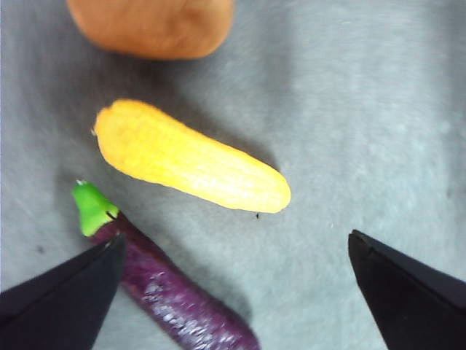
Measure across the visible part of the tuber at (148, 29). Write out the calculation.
Physical size ≈ 8.7 cm
Edge pixels: (79, 29), (229, 29)
Size in pixels = 229 - 79 = 150 px
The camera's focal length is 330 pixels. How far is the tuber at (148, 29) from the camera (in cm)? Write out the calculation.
Distance from the camera = focal length * physical size / size in pixels = 330 * 8.7 / 150 = 19.1 cm
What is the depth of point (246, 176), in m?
0.212
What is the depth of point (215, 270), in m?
0.249
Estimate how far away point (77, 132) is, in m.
0.215
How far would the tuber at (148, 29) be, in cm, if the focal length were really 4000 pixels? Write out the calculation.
Distance from the camera = focal length * physical size / size in pixels = 4000 * 8.7 / 150 = 232.0 cm
